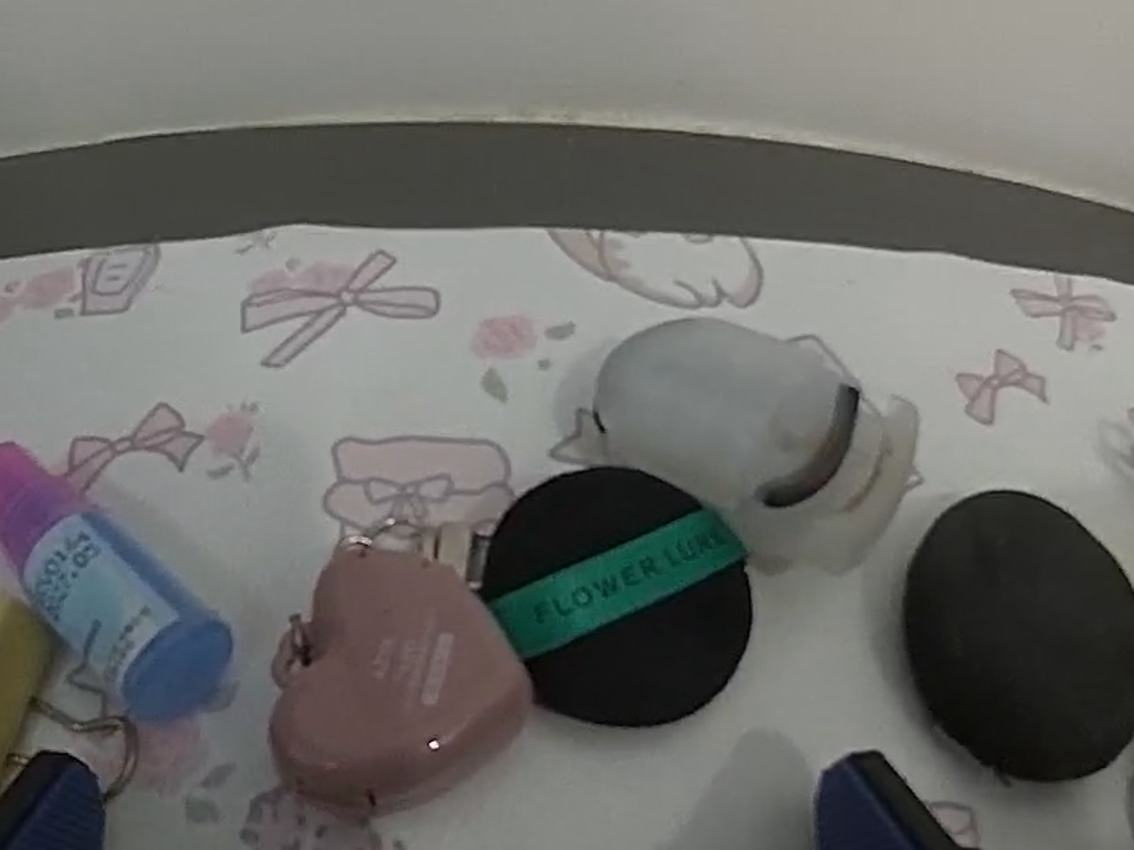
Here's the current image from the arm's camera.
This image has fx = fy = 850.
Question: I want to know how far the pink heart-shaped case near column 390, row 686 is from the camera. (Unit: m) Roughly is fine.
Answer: 0.11

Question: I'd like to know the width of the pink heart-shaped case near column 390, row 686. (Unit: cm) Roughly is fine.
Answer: 3

